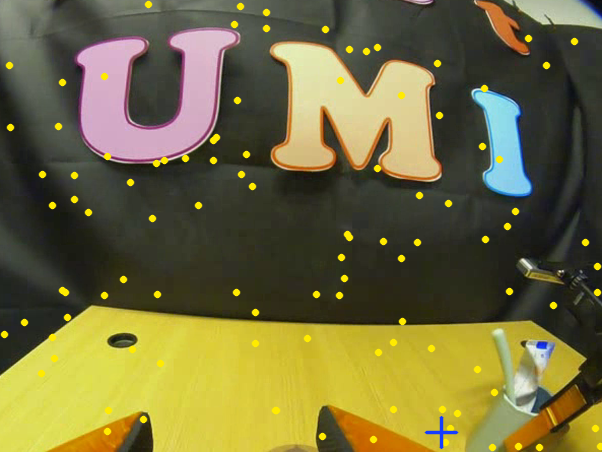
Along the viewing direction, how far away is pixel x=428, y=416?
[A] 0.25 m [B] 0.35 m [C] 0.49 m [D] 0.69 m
B
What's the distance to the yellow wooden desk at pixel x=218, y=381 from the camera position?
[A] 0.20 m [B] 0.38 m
B
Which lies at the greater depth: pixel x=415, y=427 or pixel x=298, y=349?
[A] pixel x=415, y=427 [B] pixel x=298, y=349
B
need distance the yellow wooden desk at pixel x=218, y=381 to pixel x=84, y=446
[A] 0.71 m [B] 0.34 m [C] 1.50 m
B
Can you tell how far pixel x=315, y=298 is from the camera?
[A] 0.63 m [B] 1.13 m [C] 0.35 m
A
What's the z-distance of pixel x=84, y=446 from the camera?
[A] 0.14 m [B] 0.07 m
B
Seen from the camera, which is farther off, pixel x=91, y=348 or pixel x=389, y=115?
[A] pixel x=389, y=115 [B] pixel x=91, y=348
A
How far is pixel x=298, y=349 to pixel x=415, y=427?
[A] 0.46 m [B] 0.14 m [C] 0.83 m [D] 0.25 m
D
